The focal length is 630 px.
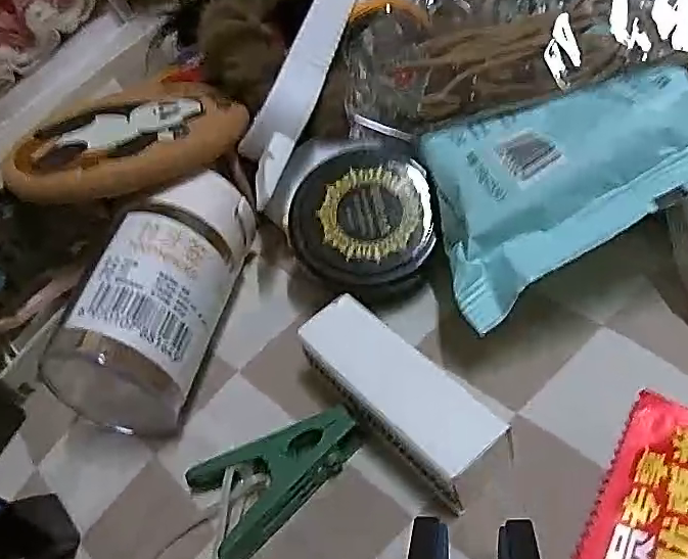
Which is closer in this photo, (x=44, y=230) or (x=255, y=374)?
(x=255, y=374)

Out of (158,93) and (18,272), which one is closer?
(18,272)

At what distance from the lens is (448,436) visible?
0.448 ft

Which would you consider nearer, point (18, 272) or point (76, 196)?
point (76, 196)

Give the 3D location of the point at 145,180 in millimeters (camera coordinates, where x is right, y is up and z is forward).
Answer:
(-64, 33, 196)

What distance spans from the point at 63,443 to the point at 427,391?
0.139 meters

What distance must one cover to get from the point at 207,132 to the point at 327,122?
0.135 feet

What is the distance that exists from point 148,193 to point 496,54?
0.121 metres

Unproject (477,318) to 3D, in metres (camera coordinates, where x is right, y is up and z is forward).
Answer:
(0.034, -0.010, 0.157)

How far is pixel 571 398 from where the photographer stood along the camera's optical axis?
154mm

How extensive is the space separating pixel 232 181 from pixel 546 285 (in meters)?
0.115

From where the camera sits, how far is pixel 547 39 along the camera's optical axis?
190 mm

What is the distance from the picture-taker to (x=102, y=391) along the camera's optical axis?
178mm

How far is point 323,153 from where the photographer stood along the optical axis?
8.11 inches

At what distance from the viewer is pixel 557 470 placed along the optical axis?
5.53 inches

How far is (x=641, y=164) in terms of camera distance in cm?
14.9

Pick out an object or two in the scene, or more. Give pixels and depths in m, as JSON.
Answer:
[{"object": "teal wipes pack", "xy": [569, 165], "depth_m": 0.152}, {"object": "white box", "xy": [406, 389], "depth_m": 0.149}, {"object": "black round tin", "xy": [364, 212], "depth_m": 0.192}, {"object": "green clip", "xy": [278, 472], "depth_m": 0.157}]

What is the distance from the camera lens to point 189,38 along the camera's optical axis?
370 mm
